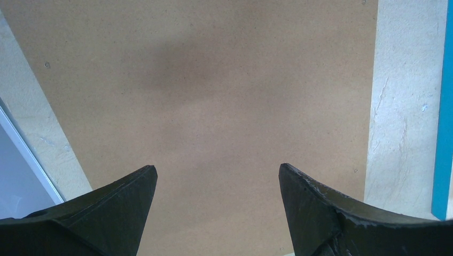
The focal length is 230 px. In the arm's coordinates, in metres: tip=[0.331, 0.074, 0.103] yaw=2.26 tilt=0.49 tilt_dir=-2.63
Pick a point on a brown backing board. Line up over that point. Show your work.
Brown backing board: pixel (212, 90)
Where the gripper would land: (213, 125)
Error right in the image ≈ -0.001 m
Error up in the image ≈ 0.035 m
Image right, in the arm's axes = (cos(yaw), sin(yaw)) = (cos(2.26), sin(2.26)) = (-0.636, 0.772)
Image up, in the arm's axes = (-sin(yaw), cos(yaw)) = (-0.772, -0.636)
Move = error right * image right + error up * image up = -0.001 * (-0.636, 0.772) + 0.035 * (-0.772, -0.636) = (-0.026, -0.023) m
Target = tip + move = (0.331, 0.074) + (-0.026, -0.023) = (0.305, 0.051) m
Length of the move = sqrt((-0.026)^2 + (-0.023)^2) = 0.035 m
Lined up already (within 0.02 m)? 0.035 >= 0.02, so no
